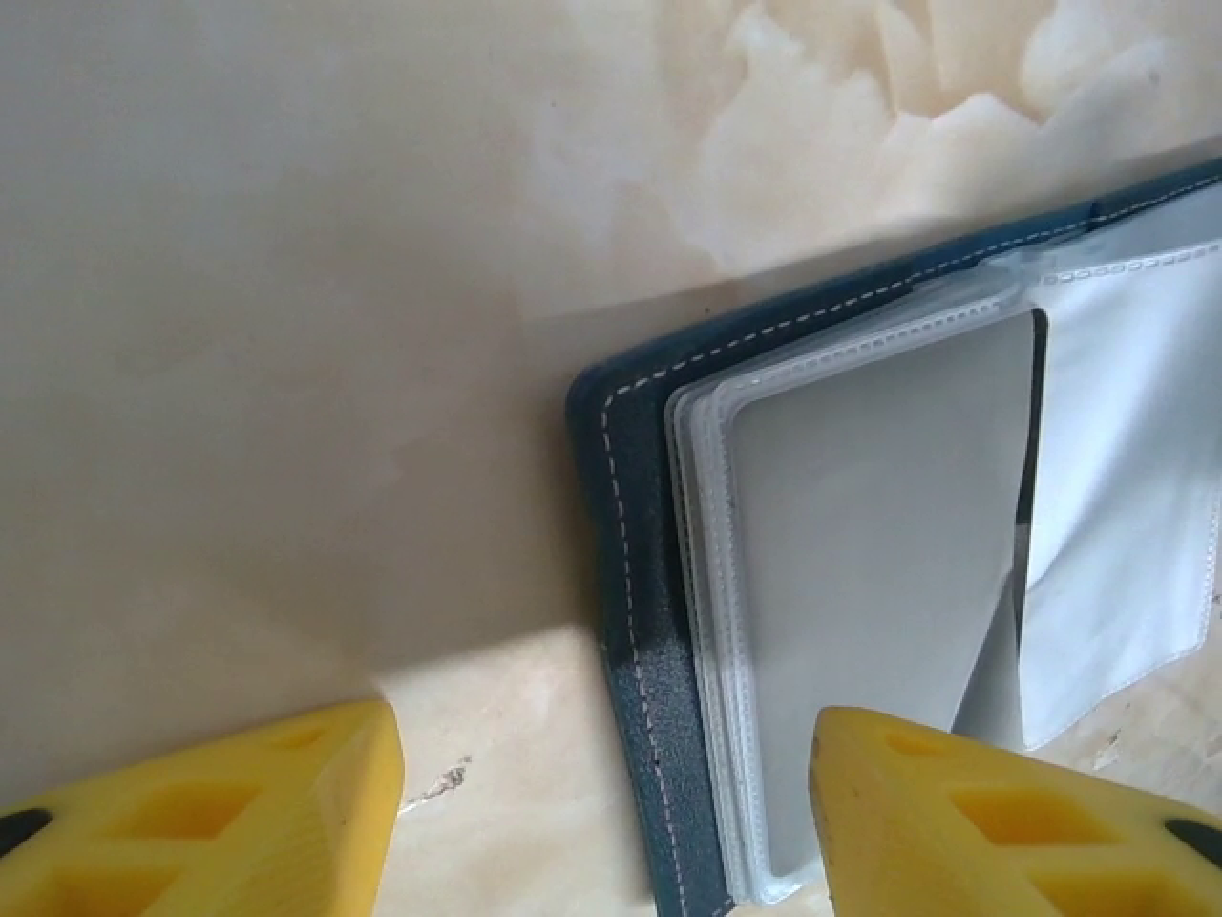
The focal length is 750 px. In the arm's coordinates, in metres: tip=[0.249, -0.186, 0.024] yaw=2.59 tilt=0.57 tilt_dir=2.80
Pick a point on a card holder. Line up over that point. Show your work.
Card holder: at (617, 400)
Spot straight below the gripper: (555, 685)
Gap right in the image ~ 0.006 m
Gap up in the image ~ 0.041 m
Image right, in the arm's axes = (cos(yaw), sin(yaw)) = (cos(2.59), sin(2.59)) = (-0.852, 0.524)
Image up, in the arm's axes = (-sin(yaw), cos(yaw)) = (-0.524, -0.852)
Move = gap right * image right + gap up * image up = 0.006 * (-0.852, 0.524) + 0.041 * (-0.524, -0.852) = (-0.027, -0.032) m
Goal = tip + move = (0.249, -0.186) + (-0.027, -0.032) = (0.222, -0.218) m
Length of the move = sqrt((-0.027)**2 + (-0.032)**2) = 0.042 m
Lined up to begin with (within 0.02 m)? 0.042 >= 0.02, so no
